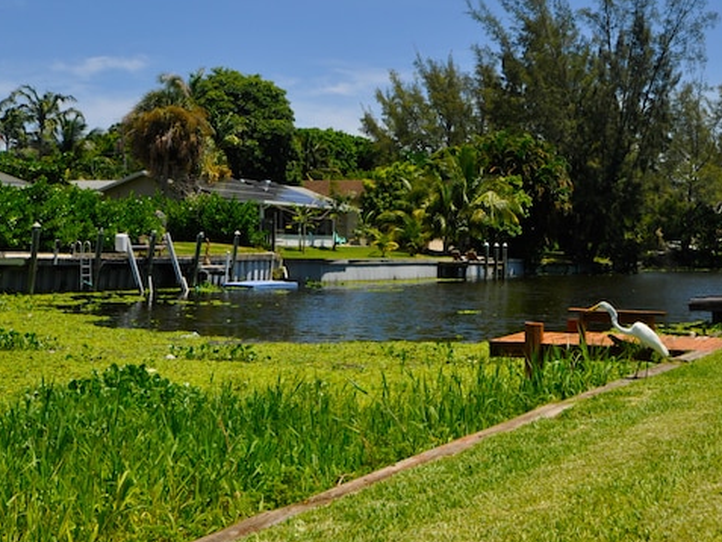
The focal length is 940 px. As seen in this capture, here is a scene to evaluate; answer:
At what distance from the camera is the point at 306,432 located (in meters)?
7.43

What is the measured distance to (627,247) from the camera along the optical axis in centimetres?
6560

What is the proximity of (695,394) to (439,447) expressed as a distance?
2.71 metres

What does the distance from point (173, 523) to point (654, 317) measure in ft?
30.1

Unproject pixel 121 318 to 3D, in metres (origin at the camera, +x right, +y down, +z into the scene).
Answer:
(-6.43, 1.28, 25.57)

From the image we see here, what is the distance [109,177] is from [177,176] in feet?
70.5

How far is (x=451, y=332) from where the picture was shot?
23159mm

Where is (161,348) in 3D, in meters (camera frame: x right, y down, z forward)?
(-3.58, 1.40, 17.02)

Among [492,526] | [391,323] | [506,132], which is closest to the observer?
[492,526]

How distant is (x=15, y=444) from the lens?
250 inches

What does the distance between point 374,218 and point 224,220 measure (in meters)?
16.8

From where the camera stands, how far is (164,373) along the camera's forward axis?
12.8 metres

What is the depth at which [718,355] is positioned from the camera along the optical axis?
11818 mm

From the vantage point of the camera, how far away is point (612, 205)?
64.3m

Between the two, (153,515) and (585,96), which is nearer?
(153,515)

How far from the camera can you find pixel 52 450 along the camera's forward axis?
6271mm

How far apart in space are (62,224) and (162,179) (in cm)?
2198

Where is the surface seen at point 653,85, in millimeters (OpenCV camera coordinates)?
(20029, -12715, 63925)

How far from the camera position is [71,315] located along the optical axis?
2476cm

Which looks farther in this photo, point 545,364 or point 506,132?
point 506,132

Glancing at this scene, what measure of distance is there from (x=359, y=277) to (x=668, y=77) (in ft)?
102

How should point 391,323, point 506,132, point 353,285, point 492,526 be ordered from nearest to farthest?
point 492,526 → point 391,323 → point 353,285 → point 506,132
